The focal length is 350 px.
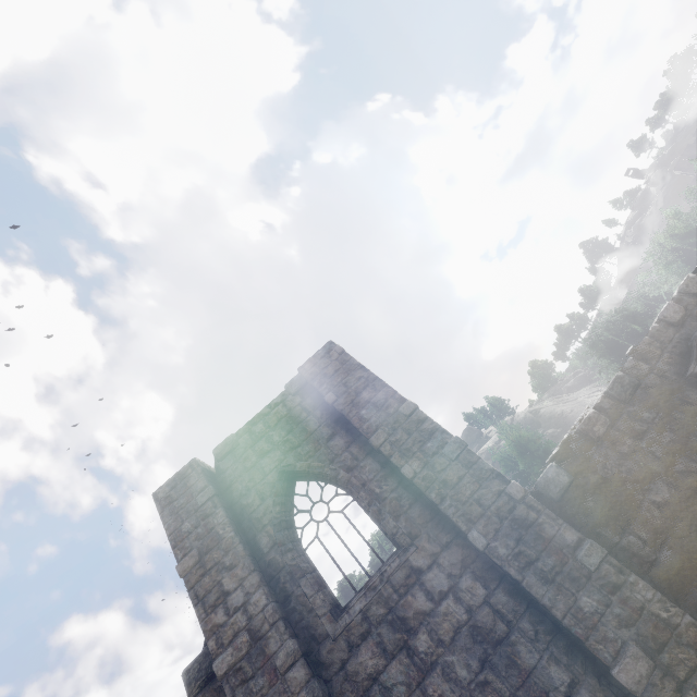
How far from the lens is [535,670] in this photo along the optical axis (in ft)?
17.1

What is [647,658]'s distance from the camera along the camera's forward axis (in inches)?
187

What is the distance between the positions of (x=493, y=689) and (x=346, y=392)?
227 inches

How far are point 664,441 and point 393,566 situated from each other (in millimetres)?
5593

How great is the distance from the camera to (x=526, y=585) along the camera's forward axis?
557 centimetres

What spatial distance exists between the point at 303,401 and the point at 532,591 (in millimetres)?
6121

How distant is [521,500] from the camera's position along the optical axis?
6.30 m

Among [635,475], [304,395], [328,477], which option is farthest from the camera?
[304,395]

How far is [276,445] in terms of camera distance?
8.74m

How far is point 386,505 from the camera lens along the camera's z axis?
283 inches

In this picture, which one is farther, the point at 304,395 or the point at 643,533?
the point at 304,395

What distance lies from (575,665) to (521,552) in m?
1.50

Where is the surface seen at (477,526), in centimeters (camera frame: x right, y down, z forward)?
(231, 319, 624)

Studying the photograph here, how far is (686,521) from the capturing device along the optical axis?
227 inches

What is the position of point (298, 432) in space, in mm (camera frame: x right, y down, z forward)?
(-1249, 2127, 8781)

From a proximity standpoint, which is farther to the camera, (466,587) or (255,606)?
(255,606)

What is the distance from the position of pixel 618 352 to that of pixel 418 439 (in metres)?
40.6

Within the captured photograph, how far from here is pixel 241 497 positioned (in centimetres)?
819

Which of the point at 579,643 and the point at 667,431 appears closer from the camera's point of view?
the point at 579,643

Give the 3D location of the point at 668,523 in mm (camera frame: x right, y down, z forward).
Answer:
(5328, 2913, 5809)

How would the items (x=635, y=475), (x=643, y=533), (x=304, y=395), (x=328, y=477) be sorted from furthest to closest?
(x=304, y=395) > (x=328, y=477) > (x=635, y=475) > (x=643, y=533)

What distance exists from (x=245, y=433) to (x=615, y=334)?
4352 centimetres

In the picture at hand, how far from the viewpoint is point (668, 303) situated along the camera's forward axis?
8.02 meters
